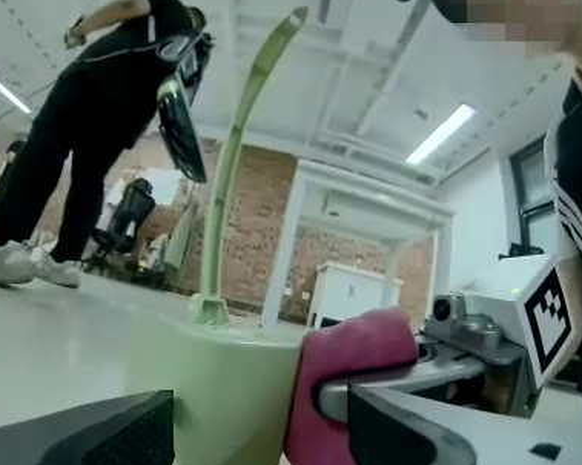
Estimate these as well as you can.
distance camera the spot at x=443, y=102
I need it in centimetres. Roughly 258.6 centimetres
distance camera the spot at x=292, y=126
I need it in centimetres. Roughly 365.2 centimetres
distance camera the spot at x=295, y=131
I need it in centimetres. Roughly 373.0 centimetres
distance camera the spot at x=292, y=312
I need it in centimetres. Roughly 291.2 centimetres
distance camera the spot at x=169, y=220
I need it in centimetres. Roughly 301.2 centimetres
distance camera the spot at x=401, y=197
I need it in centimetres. Roughly 103.4 centimetres
